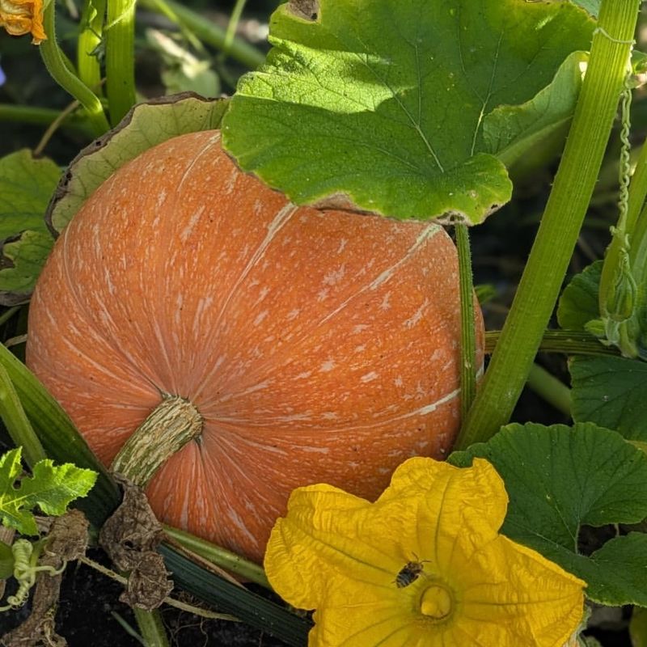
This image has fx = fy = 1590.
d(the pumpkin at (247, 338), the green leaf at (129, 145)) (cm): 17.2
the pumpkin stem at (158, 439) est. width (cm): 2.4
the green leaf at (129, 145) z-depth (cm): 94.7
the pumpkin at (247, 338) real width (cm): 23.5
